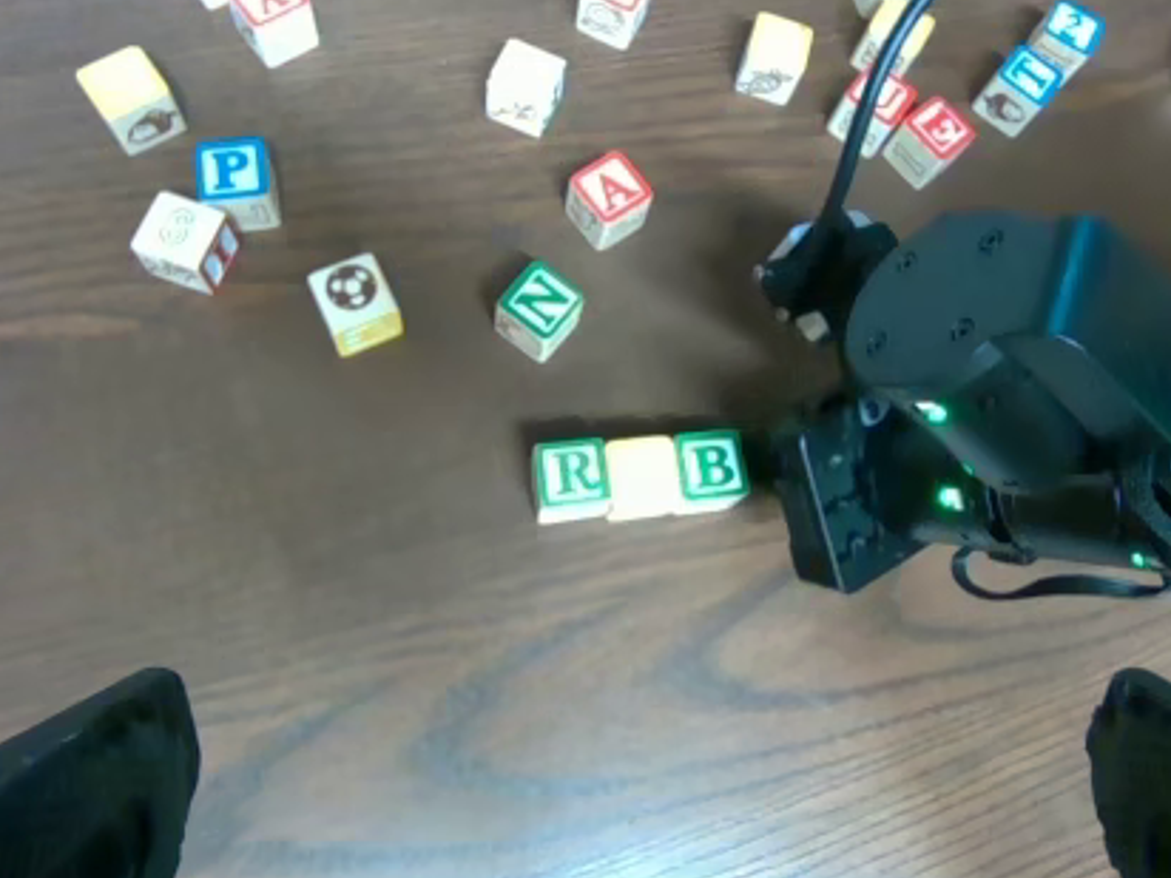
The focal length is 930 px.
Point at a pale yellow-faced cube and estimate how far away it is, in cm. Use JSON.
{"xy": [777, 55], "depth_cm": 47.3}
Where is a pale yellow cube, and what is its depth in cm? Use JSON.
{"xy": [643, 456], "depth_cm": 39.7}
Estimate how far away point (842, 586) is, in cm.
33.2
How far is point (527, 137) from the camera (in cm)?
46.8
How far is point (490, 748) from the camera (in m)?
0.380
